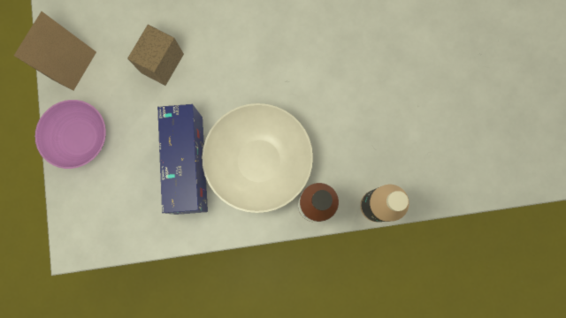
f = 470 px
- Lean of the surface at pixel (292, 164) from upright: 57 degrees
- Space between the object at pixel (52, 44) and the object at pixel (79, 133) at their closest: 37mm
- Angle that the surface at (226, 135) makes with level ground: 42 degrees
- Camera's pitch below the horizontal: 82 degrees
